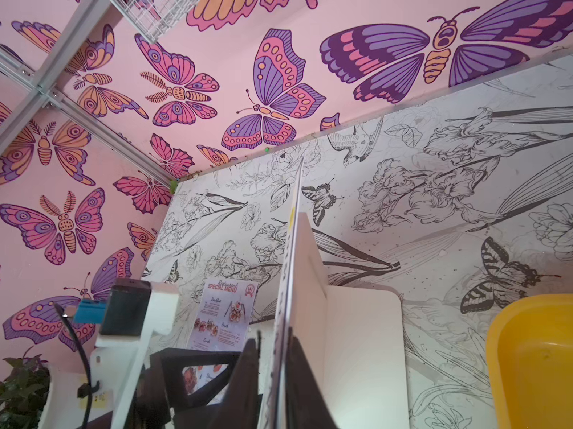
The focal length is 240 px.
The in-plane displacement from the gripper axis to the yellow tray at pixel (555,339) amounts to 26 cm right and 11 cm down.
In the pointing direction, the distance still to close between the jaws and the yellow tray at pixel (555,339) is 9 cm.
